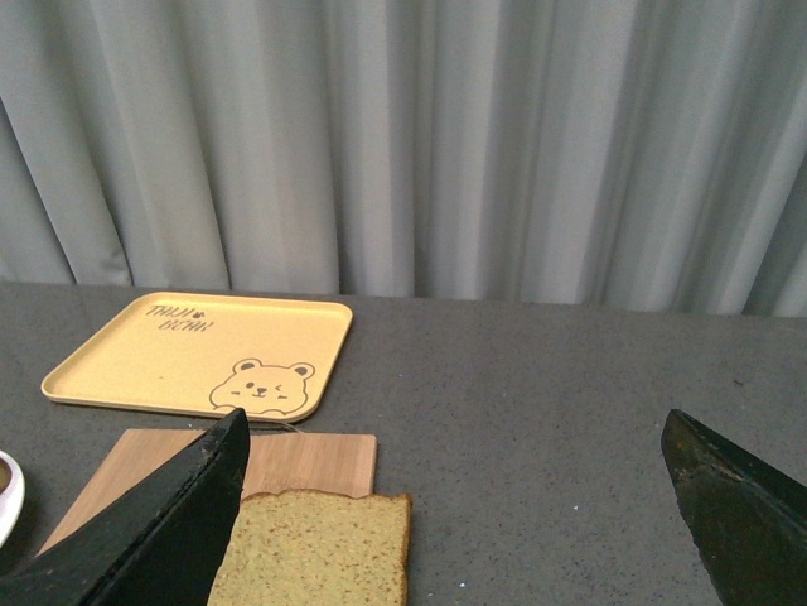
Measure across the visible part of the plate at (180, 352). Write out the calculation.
Real size ~ 30.4 cm
Opposite edges: (81, 346), (333, 363)
Apparent size = sqrt((333 - 81)**2 + (363 - 346)**2) = 253 px
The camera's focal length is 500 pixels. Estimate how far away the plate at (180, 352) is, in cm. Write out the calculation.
Depth = focal length * real size / apparent size = 500 * 30.4 / 253 = 60.1 cm
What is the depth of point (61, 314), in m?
0.681
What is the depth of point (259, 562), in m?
0.348
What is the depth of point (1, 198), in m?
0.675
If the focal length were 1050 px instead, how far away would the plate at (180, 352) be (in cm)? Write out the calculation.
Depth = focal length * real size / apparent size = 1050 * 30.4 / 253 = 126.2 cm
